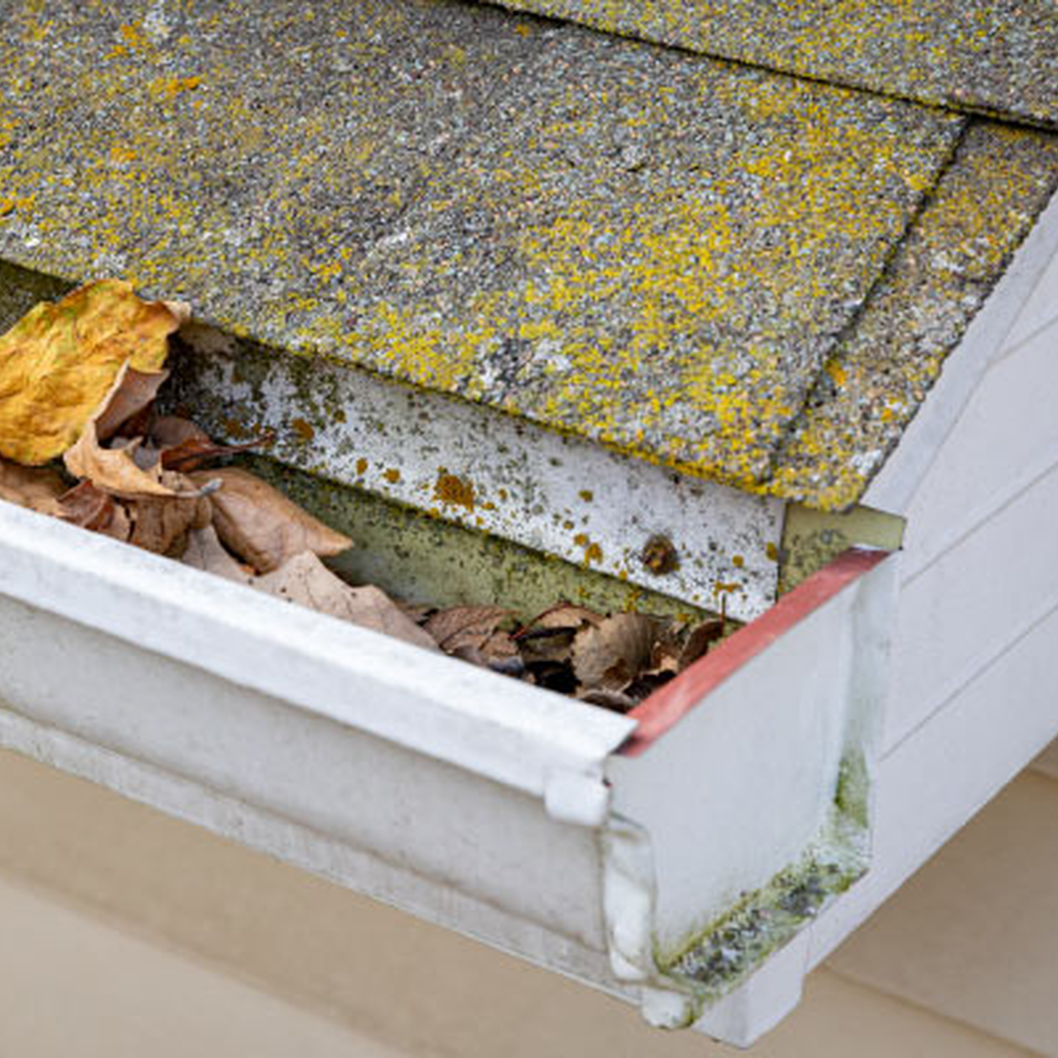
[request] Can you tell how far the yellow leaf at [62, 368] is from the camera?
(A) 44.8 inches
(B) 21.6 inches
[reply] A
[request] I'm trying to figure out if the red painted strip at [744, 646] or the point at [146, 837] is closer to the camera. Which?
(A) the red painted strip at [744, 646]
(B) the point at [146, 837]
[reply] A
[request] how much behind the point at [556, 855] is the point at [760, 255]
(A) 2.6 inches
(B) 6.2 inches
(C) 4.0 inches
(D) 1.7 inches
[reply] B
[request] Checking: how far is the point at [257, 40] from my camera right now?
(A) 47.1 inches
(B) 67.2 inches
[reply] A
